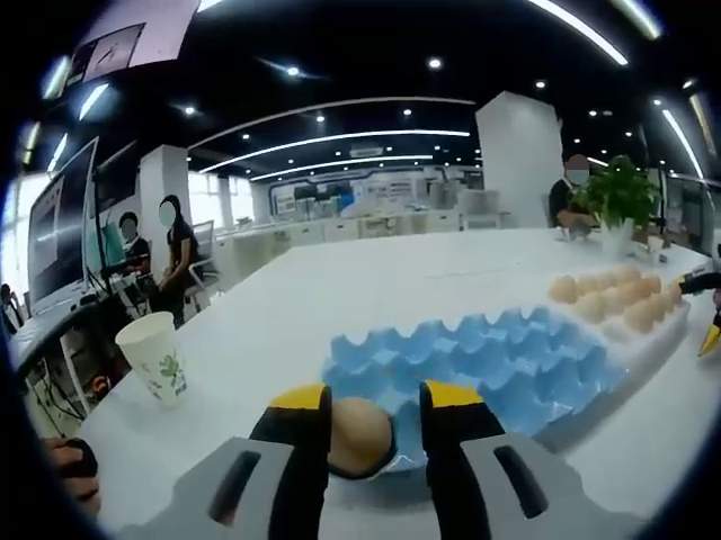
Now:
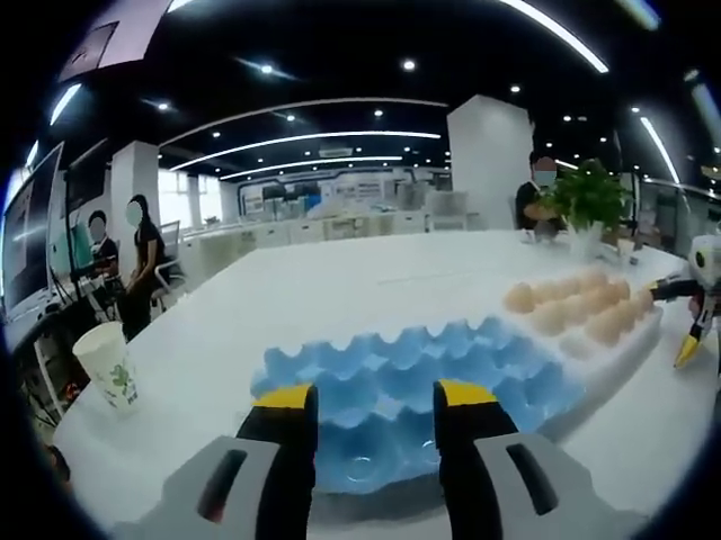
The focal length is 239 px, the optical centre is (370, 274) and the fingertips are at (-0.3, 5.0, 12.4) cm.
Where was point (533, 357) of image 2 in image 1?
[579, 342]
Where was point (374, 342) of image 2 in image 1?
[438, 329]
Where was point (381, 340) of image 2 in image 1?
[444, 327]
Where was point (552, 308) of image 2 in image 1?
[594, 299]
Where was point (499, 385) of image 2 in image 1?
[555, 365]
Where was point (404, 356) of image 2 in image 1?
[469, 340]
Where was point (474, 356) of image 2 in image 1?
[530, 340]
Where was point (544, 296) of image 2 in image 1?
[586, 288]
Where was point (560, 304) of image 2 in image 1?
[600, 295]
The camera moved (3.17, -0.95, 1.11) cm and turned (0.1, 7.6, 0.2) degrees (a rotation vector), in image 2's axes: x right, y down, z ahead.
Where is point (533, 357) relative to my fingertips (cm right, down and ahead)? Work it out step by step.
Match in image 1: (579, 342)
Lens distortion: too large to triangulate
Estimated depth: about 16.0 cm
Right of the camera: about 13.9 cm
Down from the camera: about 7.0 cm
From the fingertips = (right, down, depth) - fingertips = (13.9, 7.0, 16.0) - (-0.3, 5.0, 12.4) = (14.2, 2.0, 3.6) cm
Would closing now pinch that exact spot? no
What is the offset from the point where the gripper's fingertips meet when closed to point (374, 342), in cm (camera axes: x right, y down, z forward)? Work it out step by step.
Match in image 1: (438, 329)
Lens distortion: too large to triangulate
Estimated depth: about 21.0 cm
Right of the camera: about 0.4 cm
Down from the camera: about 6.2 cm
From the fingertips = (right, down, depth) - fingertips = (0.4, 6.2, 21.0) - (-0.3, 5.0, 12.4) = (0.7, 1.2, 8.6) cm
Would closing now pinch that exact spot? no
